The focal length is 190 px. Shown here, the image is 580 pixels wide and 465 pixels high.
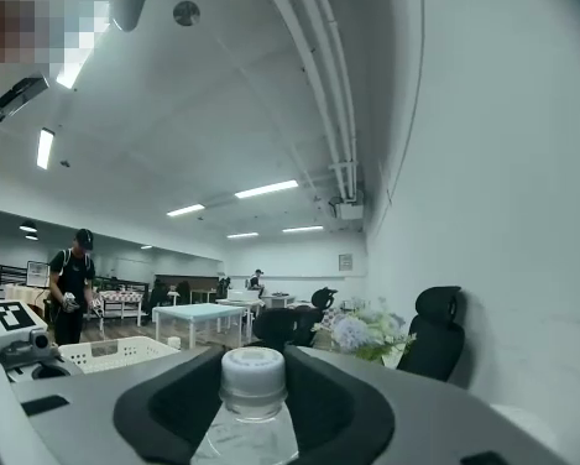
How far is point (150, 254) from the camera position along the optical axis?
4.855 meters

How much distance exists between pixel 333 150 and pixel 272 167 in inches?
80.33

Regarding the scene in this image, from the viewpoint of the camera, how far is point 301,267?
6.447m

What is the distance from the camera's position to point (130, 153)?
117.73 inches

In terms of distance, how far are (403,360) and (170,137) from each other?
429.5cm

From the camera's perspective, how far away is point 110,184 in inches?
139.99

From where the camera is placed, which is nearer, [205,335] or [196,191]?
[205,335]

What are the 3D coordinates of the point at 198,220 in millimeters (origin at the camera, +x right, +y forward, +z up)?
(-3187, 6077, 464)

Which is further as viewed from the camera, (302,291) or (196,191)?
(302,291)

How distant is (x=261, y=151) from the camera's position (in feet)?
11.742

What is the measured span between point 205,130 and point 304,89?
70.15 inches

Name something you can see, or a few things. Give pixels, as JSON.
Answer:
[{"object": "bottle", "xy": [246, 456]}]

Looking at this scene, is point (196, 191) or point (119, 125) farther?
point (196, 191)

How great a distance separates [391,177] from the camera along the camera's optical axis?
2022 mm

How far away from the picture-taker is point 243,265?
637.9 centimetres

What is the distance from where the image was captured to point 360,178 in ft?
13.334

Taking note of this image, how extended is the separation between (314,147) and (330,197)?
1.861 metres

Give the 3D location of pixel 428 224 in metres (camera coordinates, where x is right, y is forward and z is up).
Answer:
(0.917, 1.145, 0.069)
